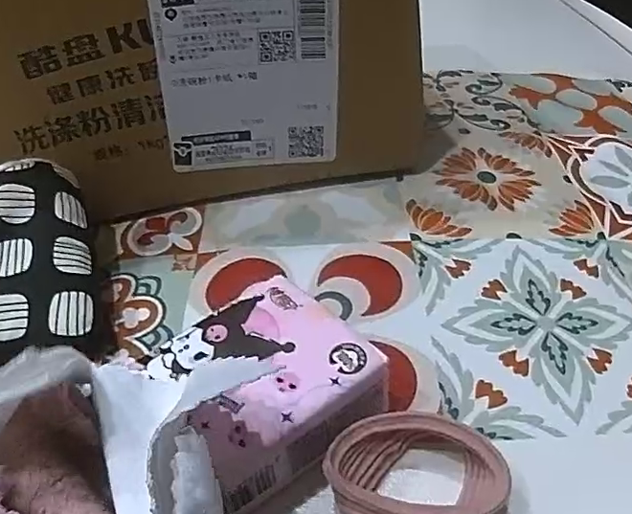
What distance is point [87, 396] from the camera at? 13.8cm
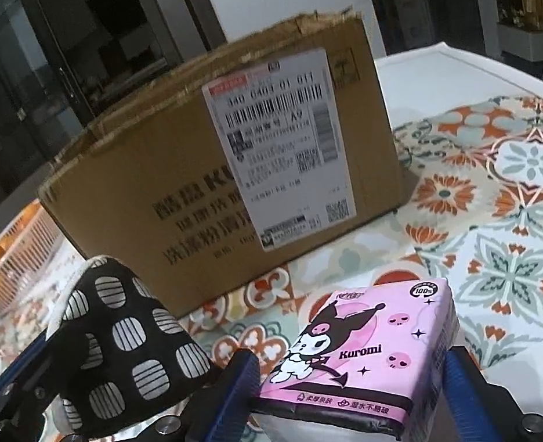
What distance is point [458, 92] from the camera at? 38.8cm
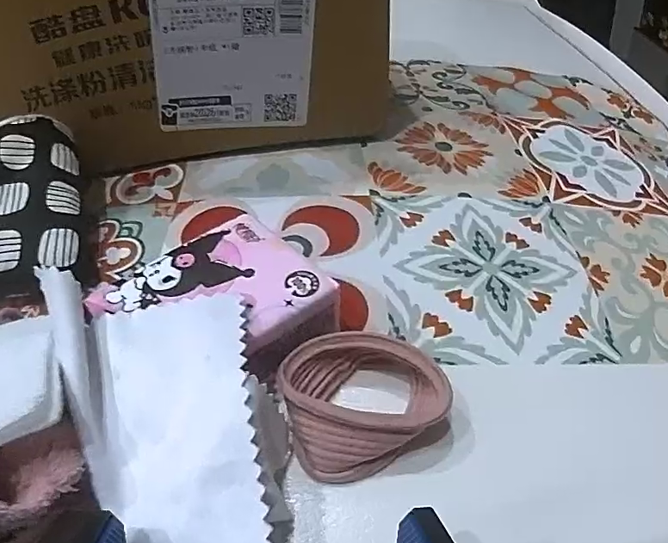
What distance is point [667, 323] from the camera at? 19.4cm
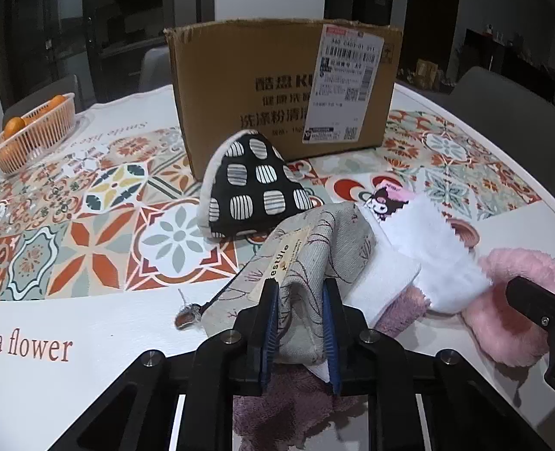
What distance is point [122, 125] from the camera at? 39.8cm
